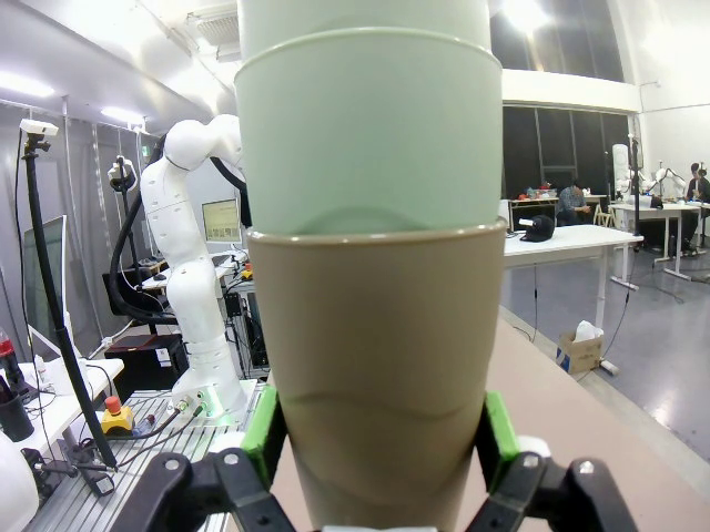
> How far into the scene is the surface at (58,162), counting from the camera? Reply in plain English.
Seen from the camera, the surface at (58,162) lies at a depth of 3.01 m.
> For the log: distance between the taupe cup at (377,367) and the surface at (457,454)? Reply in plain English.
The straight-line distance between the taupe cup at (377,367) and the surface at (457,454) is 0.04 m.
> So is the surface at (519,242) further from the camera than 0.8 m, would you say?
yes
